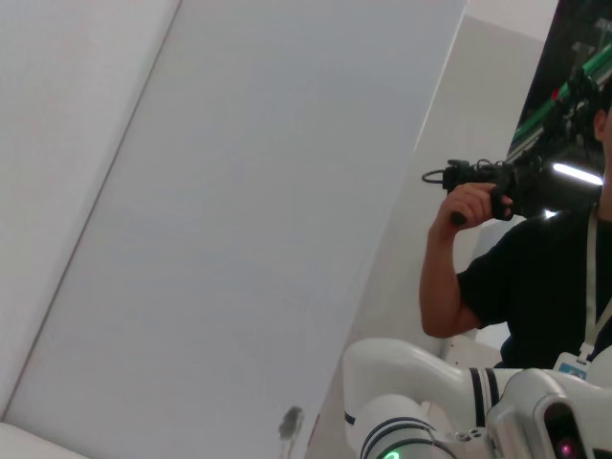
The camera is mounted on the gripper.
<question>nearer the camera? the point at column 158, row 168 or the person at column 536, row 277</question>
<answer>the point at column 158, row 168</answer>
<question>Identify whichever of the point at column 591, row 249 and the point at column 134, row 260 lies farther from the camera.</question>
<answer>the point at column 591, row 249</answer>
<question>Where along the depth axis is the point at column 16, row 45, counting from the camera?</question>
<answer>504 millimeters</answer>
<question>How much distance separates the camera from the point at column 537, row 229?</question>
<answer>955 millimeters</answer>
<question>From the camera, how far is the point at column 468, row 359?</question>
<answer>1318 millimeters</answer>
